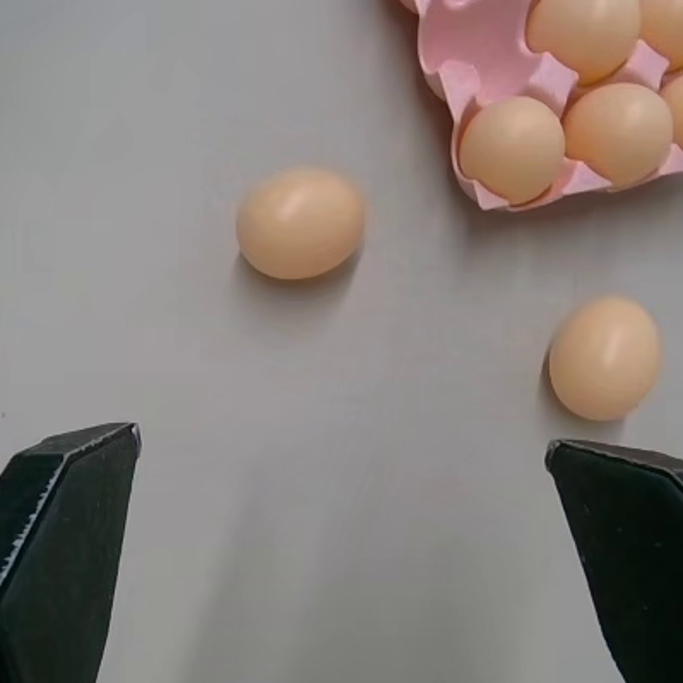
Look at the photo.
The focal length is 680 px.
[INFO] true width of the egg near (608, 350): 2in
